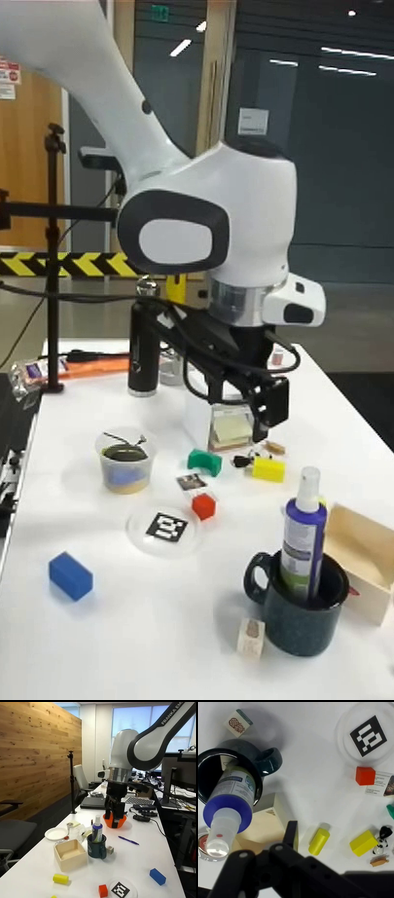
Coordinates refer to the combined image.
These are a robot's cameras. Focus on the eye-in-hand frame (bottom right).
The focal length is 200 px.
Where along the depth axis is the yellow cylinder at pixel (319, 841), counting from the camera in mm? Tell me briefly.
Estimated at 458 millimetres.
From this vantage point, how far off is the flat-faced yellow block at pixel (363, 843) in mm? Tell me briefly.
It's roughly 459 millimetres from the lens.
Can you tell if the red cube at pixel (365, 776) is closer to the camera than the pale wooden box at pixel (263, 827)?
Yep.
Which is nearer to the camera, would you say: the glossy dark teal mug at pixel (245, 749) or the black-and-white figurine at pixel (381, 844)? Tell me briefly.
The glossy dark teal mug.
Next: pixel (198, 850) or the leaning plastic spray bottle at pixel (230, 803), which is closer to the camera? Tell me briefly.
Closer: the leaning plastic spray bottle at pixel (230, 803)
